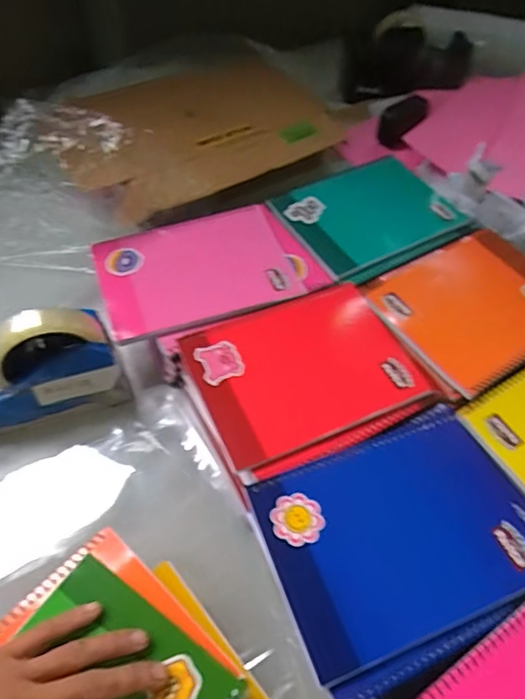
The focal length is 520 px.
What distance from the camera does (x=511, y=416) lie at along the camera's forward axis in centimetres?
46.5

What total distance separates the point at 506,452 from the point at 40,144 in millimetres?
528

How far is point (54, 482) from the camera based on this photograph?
1.564 ft

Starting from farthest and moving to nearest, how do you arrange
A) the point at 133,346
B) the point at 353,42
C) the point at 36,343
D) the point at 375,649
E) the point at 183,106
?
the point at 353,42, the point at 183,106, the point at 133,346, the point at 36,343, the point at 375,649

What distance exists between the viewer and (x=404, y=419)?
467mm

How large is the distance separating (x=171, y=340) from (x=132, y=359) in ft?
0.225

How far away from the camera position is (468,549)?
1.312 ft

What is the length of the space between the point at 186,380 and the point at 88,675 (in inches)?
9.94

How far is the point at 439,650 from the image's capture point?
0.362 metres

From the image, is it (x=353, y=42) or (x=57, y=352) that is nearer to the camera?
(x=57, y=352)

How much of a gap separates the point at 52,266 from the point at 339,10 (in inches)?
36.68

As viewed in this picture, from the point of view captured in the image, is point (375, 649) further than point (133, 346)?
No

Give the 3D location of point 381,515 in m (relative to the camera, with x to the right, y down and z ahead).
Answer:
(0.094, 0.132, 0.413)

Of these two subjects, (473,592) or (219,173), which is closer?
(473,592)

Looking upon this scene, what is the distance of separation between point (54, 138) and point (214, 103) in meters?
0.261

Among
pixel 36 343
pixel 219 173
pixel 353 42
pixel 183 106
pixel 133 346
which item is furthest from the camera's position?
pixel 353 42

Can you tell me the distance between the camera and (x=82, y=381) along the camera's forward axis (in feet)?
1.560

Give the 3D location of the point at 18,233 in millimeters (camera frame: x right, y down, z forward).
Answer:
(-298, -142, 636)

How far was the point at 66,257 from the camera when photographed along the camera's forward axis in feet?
2.051

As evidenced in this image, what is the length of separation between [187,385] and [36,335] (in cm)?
14.4

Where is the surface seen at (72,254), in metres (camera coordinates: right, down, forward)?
(-0.229, -0.115, 0.627)

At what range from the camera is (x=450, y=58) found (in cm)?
86.4

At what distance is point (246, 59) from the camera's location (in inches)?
30.78
